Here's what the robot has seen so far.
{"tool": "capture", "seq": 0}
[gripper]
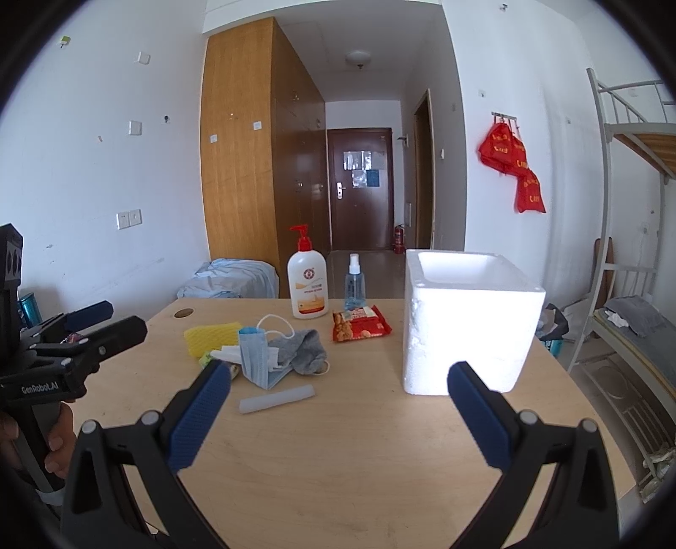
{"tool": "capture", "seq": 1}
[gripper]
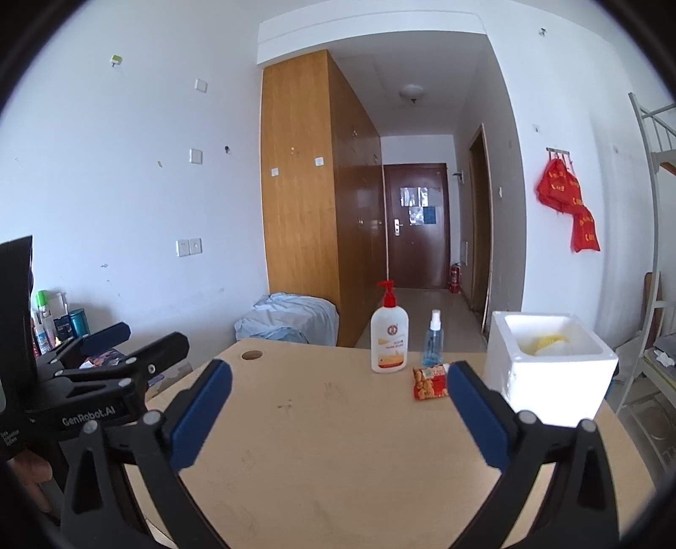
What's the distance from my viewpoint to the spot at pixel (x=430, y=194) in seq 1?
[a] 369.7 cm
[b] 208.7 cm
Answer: [a] 369.7 cm
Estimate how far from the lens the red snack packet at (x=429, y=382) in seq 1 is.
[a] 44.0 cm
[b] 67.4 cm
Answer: [a] 44.0 cm
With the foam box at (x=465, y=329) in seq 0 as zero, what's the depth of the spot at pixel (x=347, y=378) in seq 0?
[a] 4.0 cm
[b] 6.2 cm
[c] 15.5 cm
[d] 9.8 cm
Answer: [d] 9.8 cm
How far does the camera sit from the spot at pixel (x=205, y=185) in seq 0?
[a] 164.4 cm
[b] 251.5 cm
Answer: [a] 164.4 cm
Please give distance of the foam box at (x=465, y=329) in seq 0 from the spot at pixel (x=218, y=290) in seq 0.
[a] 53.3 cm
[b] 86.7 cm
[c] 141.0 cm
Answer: [c] 141.0 cm
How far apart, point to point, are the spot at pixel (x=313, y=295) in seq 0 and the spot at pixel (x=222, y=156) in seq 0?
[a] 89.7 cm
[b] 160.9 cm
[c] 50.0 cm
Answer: [b] 160.9 cm
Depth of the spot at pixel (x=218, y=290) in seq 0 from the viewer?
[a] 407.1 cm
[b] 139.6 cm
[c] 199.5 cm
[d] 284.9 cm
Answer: [b] 139.6 cm
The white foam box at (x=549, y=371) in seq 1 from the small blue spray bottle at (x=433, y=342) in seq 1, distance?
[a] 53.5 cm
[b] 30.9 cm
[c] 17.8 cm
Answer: [b] 30.9 cm
